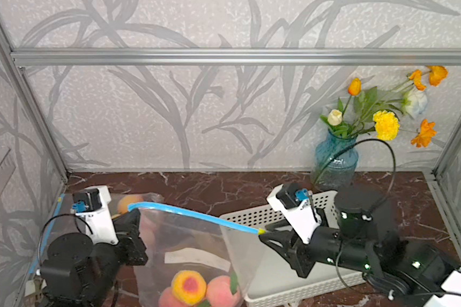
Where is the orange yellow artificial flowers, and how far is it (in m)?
(378, 113), 0.946 m
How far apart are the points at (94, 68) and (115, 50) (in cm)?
8.5
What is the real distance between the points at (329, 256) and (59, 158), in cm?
94.1
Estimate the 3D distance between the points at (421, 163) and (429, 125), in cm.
35.6
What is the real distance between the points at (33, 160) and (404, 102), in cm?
103.0
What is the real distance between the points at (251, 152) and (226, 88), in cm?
23.6
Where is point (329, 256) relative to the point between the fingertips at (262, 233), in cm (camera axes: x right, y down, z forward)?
9.1, 2.7, -10.4
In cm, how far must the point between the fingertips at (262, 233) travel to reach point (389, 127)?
47.5
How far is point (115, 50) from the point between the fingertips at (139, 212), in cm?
48.4
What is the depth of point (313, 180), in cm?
117.7
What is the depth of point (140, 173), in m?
1.243
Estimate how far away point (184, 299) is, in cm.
82.5
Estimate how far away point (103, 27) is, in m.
0.923
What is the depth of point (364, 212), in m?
0.500
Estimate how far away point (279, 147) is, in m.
1.216
